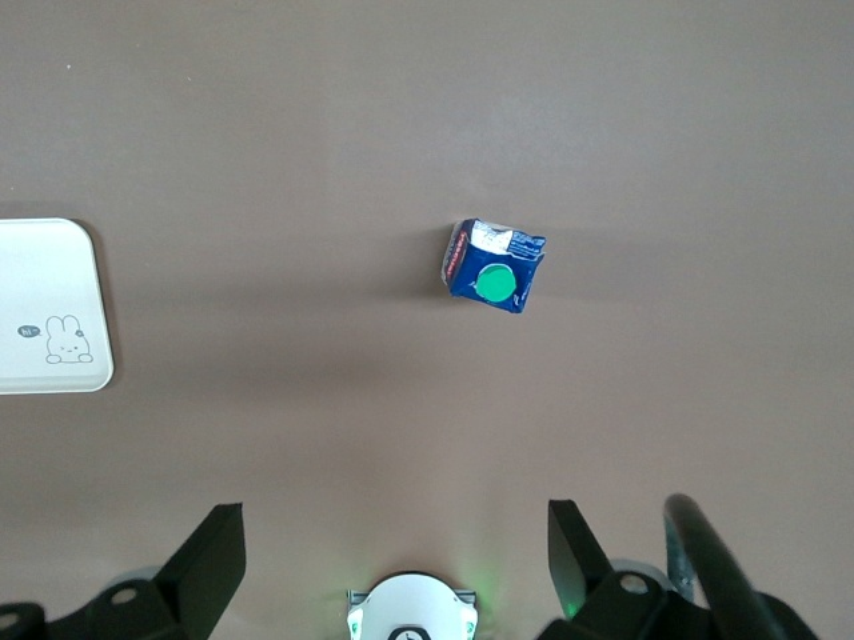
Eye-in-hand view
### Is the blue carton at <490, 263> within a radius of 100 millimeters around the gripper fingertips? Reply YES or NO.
NO.

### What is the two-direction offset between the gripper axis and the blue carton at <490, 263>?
64 millimeters to the right; 77 millimeters up.

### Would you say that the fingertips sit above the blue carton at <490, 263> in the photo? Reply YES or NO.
NO.

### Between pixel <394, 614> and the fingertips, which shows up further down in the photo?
Pixel <394, 614>.

